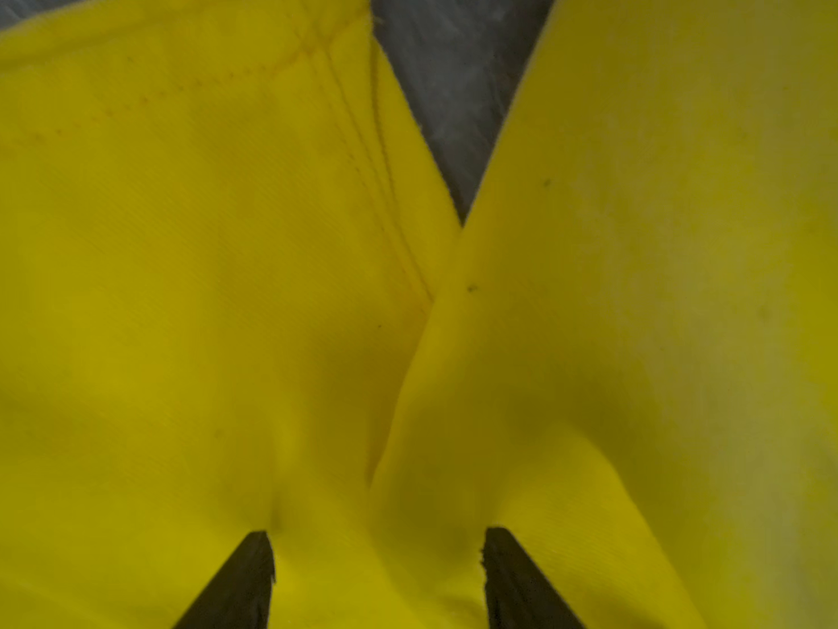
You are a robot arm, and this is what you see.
left or right from the gripper to the yellow cloth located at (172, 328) = Left
forward gap from the gripper tips along the approach axis to the yellow cloth = 2.1 centimetres
Cam view up-or-down from the gripper axis for the yellow cloth = Up
